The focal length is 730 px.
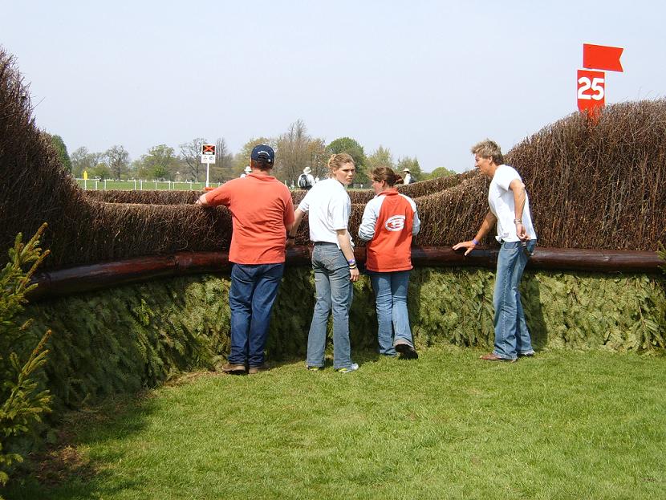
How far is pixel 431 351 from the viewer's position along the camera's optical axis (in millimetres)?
7500

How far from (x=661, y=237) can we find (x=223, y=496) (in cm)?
583

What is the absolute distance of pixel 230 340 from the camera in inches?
262

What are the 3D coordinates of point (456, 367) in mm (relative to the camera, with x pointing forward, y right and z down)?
(6840, 1156, 1099)

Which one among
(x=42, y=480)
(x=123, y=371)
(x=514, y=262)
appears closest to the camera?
(x=42, y=480)

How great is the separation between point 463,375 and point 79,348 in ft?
10.8

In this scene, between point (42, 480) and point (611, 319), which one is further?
point (611, 319)

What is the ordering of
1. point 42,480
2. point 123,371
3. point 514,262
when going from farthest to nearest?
1. point 514,262
2. point 123,371
3. point 42,480

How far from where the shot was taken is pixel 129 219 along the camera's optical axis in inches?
240

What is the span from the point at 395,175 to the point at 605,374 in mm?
2735

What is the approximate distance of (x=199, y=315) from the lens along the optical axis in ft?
21.3

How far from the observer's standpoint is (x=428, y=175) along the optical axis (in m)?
68.4

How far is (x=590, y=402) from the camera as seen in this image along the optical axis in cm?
559

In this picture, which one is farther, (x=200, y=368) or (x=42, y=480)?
(x=200, y=368)

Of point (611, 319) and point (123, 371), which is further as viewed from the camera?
point (611, 319)

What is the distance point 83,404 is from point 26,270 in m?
1.08

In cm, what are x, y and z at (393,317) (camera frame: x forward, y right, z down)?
(723, 60, 67)

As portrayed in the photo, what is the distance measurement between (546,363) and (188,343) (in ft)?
11.2

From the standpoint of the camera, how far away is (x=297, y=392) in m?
5.89

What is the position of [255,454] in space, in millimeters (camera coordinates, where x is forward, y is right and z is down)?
(4551, -483, 1277)

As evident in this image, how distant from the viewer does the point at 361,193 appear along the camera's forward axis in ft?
58.1

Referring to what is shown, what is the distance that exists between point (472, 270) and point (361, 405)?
276 cm

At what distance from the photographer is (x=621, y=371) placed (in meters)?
6.69
